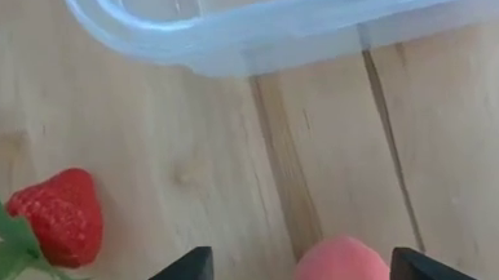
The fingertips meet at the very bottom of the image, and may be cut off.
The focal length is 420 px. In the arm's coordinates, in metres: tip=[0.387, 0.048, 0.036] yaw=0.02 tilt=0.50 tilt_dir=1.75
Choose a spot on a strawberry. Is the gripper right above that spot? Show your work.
Strawberry: pixel (56, 218)
Spot straight below the gripper: (314, 264)
Offset right in the picture ≈ -0.081 m
Offset up in the picture ≈ 0.014 m
Picture right, in the arm's axes = (cos(yaw), sin(yaw)) = (cos(0.02), sin(0.02)) = (1.000, 0.020)
Picture up, in the arm's axes = (-sin(yaw), cos(yaw)) = (-0.020, 1.000)
Move = offset right × picture right + offset up × picture up = -0.081 × (1.000, 0.020) + 0.014 × (-0.020, 1.000) = (-0.081, 0.012) m
Target = tip + move = (0.387, 0.048) + (-0.081, 0.012) = (0.306, 0.060) m
Distance to move = √((-0.081)² + 0.012²) = 0.082 m
Lined up (within 0.02 m)? 0.082 ≥ 0.02, so no
